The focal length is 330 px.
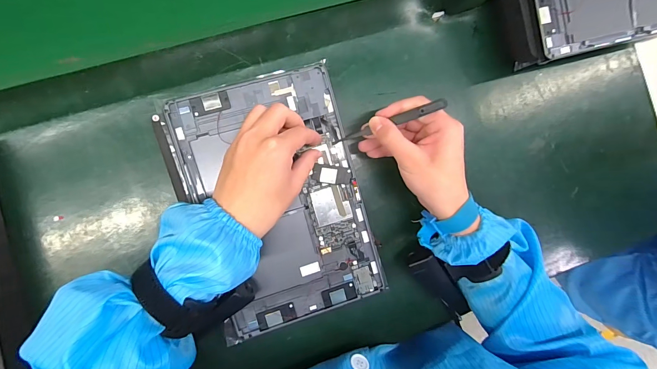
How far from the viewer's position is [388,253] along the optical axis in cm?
39.8

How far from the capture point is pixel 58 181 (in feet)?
1.066

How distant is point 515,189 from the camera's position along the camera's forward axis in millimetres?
409

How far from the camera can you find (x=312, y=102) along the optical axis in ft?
1.120

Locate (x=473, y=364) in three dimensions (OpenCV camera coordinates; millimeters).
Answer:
(134, 166, 304)

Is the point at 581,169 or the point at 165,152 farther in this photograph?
the point at 581,169

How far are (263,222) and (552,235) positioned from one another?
1.234 ft

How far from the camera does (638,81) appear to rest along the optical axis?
431 mm

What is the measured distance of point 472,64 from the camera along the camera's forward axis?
38.8 centimetres

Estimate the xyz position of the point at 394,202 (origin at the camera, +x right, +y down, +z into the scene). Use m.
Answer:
(0.077, 0.020, 0.384)

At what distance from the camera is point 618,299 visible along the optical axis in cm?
67.2

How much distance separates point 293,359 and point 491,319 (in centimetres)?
24.0

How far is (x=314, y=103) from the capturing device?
0.342 m

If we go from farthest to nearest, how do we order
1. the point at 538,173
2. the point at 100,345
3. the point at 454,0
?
the point at 538,173 → the point at 454,0 → the point at 100,345

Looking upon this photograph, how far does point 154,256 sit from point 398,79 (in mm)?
304

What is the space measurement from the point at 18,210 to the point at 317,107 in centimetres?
31.2

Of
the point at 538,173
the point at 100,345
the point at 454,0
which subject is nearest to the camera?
the point at 100,345

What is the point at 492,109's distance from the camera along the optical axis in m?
0.397

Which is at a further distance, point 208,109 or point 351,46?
point 351,46

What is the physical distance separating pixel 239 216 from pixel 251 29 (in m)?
0.204

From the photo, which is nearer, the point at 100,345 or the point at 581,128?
the point at 100,345

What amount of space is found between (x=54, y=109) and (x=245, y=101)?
0.182 m

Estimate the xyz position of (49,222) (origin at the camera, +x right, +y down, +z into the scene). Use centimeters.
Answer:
(-27.5, 3.8, 32.5)
